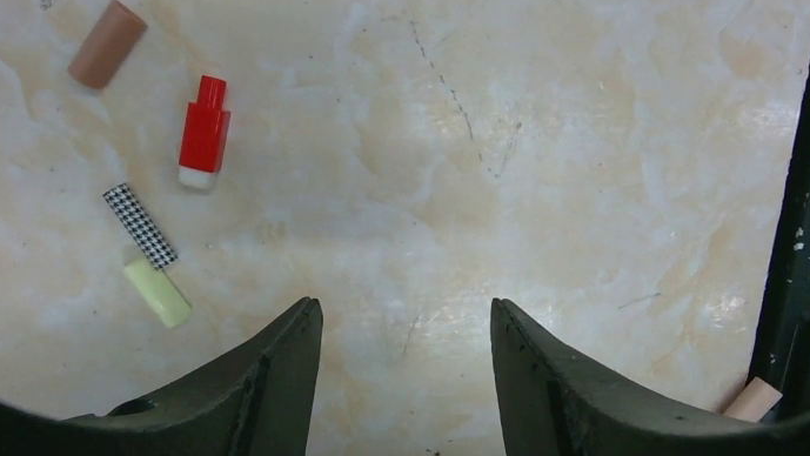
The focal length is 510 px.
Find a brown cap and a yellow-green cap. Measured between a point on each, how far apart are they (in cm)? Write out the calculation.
Brown cap: pixel (118, 28), depth ≈ 17.5 cm
Yellow-green cap: pixel (160, 293), depth ≈ 20.2 cm
Difference in the image plane ≈ 9.5 cm
Depth difference = 20.2 - 17.5 = 2.7 cm
Total distance = sqrt(difference in the image plane^2 + depth difference^2) = sqrt(9.5^2 + 2.7^2) = 9.9 cm
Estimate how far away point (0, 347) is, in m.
0.211
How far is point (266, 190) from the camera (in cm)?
20.2
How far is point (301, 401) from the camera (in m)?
0.118
